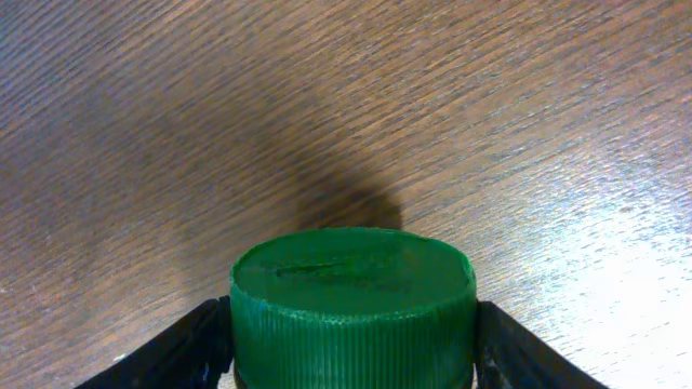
How far does the green-lidded jar sit to either side of the jaws in meters? 0.003 to the right
Tell me whether the hand should shift up or down, as the wrist camera sees it, to point at the green-lidded jar. up
